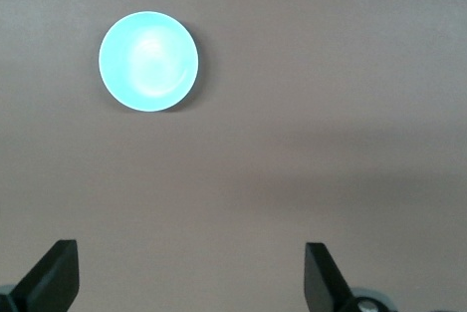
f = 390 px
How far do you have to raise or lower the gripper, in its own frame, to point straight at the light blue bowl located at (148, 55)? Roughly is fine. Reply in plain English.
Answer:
The vertical component of the light blue bowl located at (148, 55)'s offset from the gripper axis, in the wrist image, is 9 cm up.
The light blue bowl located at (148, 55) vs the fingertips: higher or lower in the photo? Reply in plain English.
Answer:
The light blue bowl located at (148, 55) is higher in the photo.
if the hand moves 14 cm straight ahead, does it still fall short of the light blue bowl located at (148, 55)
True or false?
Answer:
true
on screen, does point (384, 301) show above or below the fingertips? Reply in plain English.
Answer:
Point (384, 301) appears below the fingertips in the image.
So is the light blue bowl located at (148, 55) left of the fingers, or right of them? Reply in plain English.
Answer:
Compared with the jaws, the light blue bowl located at (148, 55) is off to the left.
